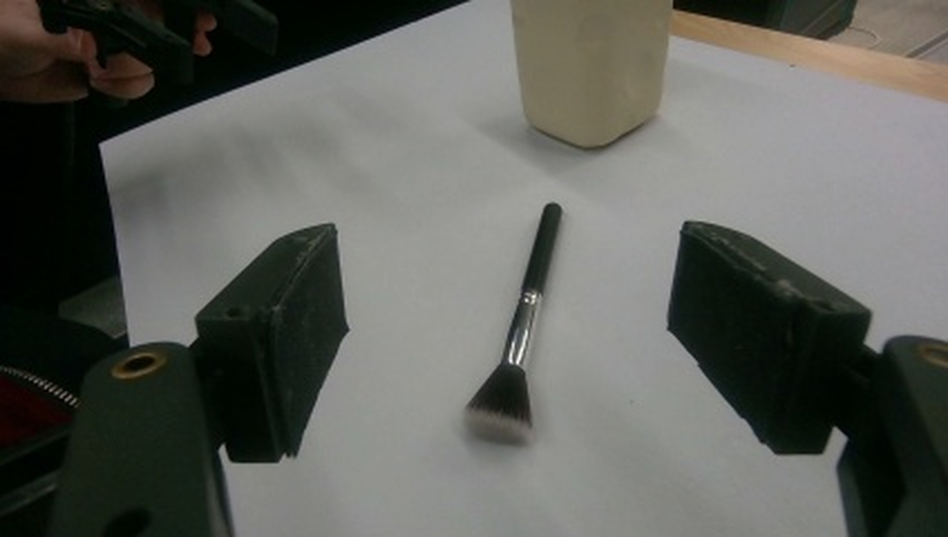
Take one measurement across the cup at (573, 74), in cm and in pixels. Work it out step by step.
Real span ~ 9.5 cm
Endpoints: (519, 74), (662, 74)
Span in pixels = 662 - 519 = 143 px
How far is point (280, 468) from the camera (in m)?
0.204
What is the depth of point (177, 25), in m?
0.325
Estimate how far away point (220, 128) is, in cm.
48.0
